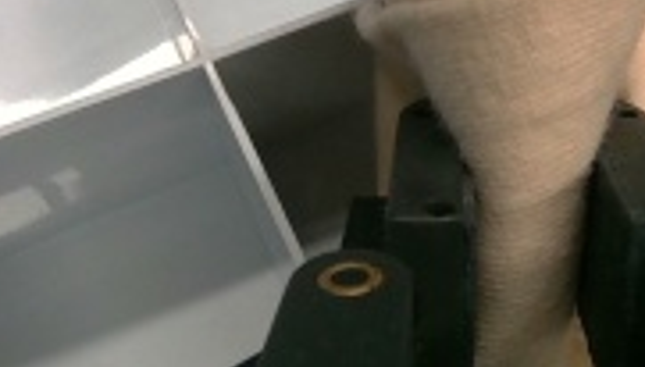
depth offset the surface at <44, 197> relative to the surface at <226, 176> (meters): -0.03
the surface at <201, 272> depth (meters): 0.15
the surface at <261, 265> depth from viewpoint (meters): 0.15
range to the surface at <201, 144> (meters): 0.14
